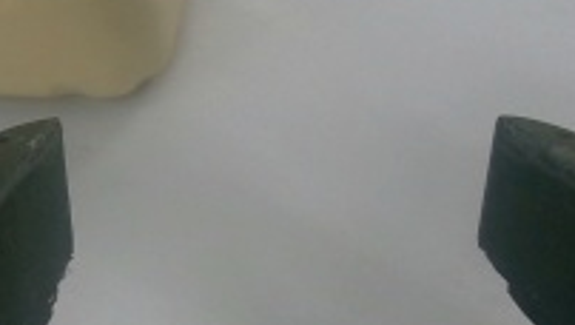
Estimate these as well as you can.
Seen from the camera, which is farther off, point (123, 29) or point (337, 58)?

point (337, 58)

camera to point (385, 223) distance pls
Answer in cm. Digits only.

17.3

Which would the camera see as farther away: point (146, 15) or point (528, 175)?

point (146, 15)

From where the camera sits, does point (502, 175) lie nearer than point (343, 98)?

yes

